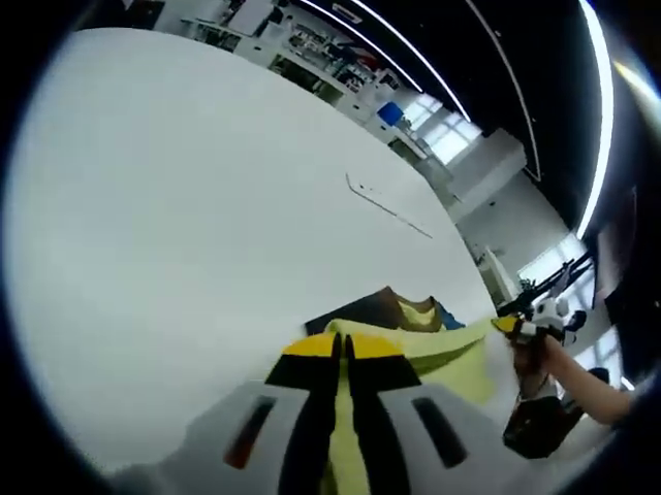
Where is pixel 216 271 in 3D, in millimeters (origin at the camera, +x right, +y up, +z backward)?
(-91, -21, -141)

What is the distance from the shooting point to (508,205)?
3847 millimetres

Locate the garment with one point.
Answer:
(413,334)

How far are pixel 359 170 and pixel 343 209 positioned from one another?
0.198 m

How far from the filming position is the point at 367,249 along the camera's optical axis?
0.297 metres

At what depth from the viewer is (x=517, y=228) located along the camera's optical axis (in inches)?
141.27

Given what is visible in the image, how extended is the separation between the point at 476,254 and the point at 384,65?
5564 millimetres

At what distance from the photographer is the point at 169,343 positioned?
0.089 m

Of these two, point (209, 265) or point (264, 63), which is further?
point (264, 63)

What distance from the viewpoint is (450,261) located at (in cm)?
55.2

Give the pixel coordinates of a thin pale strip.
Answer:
[387, 206]

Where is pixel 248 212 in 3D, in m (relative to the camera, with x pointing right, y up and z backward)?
(-0.088, 0.029, -0.194)

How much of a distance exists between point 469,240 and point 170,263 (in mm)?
5336

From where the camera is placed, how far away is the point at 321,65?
2592 mm

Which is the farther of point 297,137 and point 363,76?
point 363,76

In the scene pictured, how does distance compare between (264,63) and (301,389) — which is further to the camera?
(264,63)

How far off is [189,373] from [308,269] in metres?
0.141

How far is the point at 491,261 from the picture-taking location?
1.916m

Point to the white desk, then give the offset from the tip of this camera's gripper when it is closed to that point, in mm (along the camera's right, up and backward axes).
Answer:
(186,206), offset (-128, 81, -24)

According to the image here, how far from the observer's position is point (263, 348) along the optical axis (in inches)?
5.19
